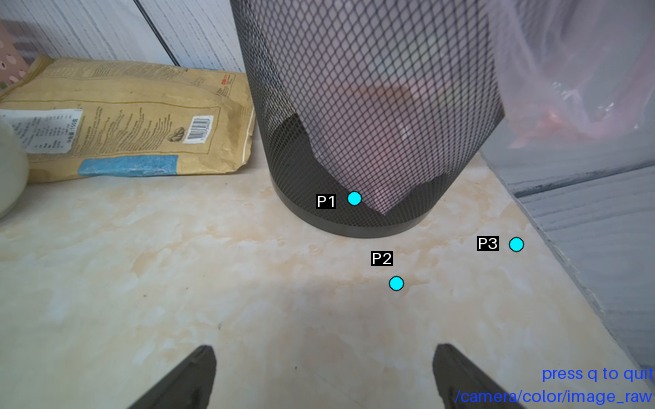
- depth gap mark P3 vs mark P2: 28 mm
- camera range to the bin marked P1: 171 mm
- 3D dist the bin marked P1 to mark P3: 158 mm
